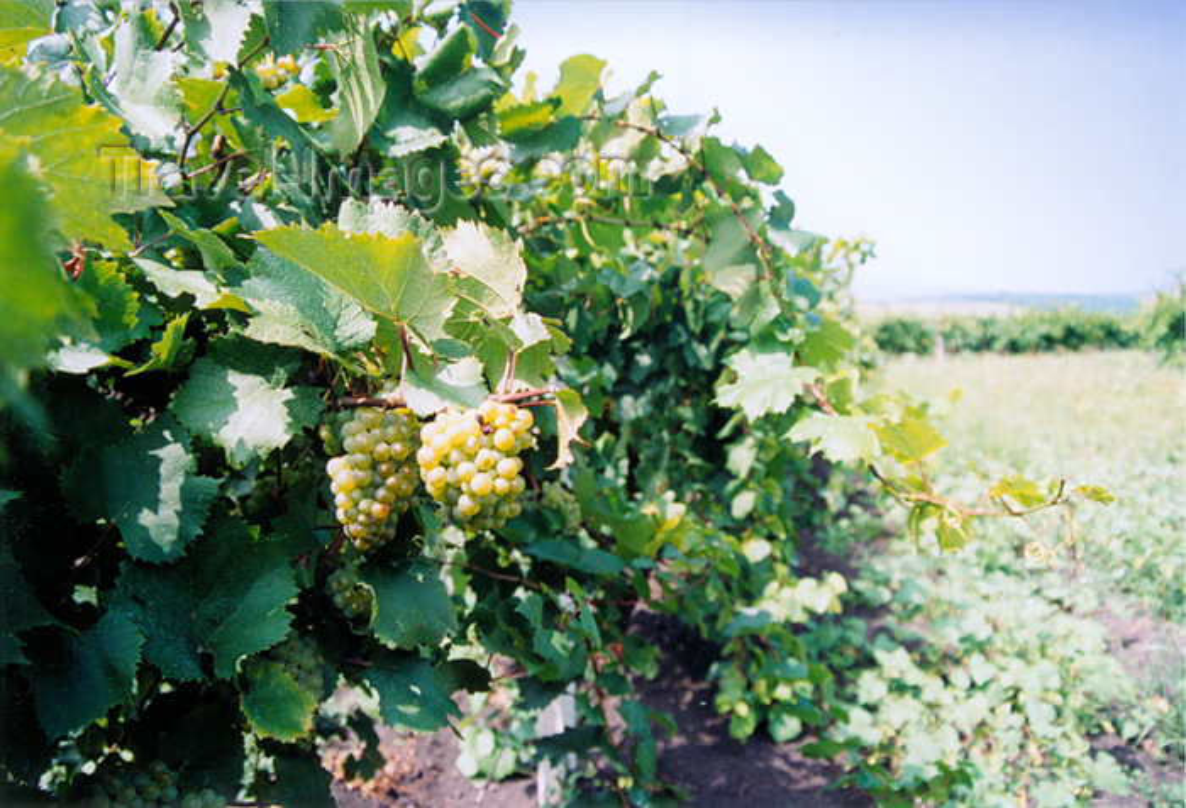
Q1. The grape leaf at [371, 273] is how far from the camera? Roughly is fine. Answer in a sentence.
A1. From where the picture was taken, the grape leaf at [371, 273] is about 0.53 m away.

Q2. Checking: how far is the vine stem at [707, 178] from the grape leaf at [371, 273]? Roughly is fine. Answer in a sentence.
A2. The straight-line distance between the vine stem at [707, 178] and the grape leaf at [371, 273] is 0.71 m.

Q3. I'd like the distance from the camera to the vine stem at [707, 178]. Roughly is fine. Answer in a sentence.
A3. Measured from the camera, the vine stem at [707, 178] is 1.14 m away.

